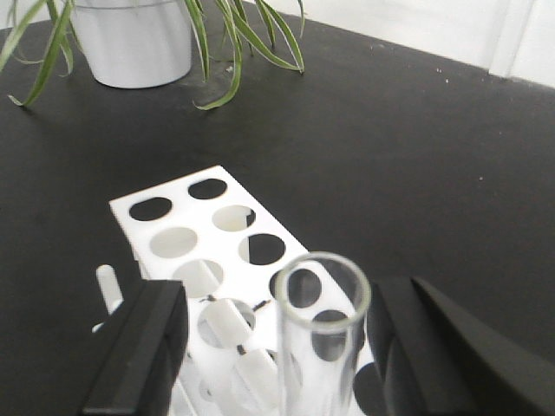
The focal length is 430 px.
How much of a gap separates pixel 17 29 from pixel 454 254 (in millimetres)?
426

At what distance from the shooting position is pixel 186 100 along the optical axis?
1.809ft

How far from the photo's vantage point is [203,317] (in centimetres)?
17.6

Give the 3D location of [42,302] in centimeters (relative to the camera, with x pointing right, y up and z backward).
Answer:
(-16.2, -7.5, -29.8)

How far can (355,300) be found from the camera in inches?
4.06

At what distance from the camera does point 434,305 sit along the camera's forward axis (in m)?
0.096

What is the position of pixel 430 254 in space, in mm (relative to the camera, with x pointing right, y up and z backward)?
(119, -47, -333)

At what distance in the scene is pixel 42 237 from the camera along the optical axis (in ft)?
1.147

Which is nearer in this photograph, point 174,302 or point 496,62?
point 174,302

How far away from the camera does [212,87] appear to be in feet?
1.912

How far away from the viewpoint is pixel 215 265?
0.663 feet

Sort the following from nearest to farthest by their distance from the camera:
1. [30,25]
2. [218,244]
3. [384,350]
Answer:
[384,350] → [218,244] → [30,25]

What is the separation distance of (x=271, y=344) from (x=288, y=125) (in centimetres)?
36.3

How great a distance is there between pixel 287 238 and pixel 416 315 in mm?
121

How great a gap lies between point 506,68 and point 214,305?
59.3 cm

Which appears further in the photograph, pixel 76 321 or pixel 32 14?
pixel 32 14

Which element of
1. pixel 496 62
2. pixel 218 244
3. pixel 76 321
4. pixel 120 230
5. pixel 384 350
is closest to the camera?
pixel 384 350

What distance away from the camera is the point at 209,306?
0.180 meters

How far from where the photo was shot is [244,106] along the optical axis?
0.541m

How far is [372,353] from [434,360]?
3.0 cm

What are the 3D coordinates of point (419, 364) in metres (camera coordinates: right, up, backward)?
(0.027, -0.033, -0.083)

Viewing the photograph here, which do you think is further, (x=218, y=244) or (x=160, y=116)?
(x=160, y=116)

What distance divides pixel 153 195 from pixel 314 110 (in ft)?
1.062
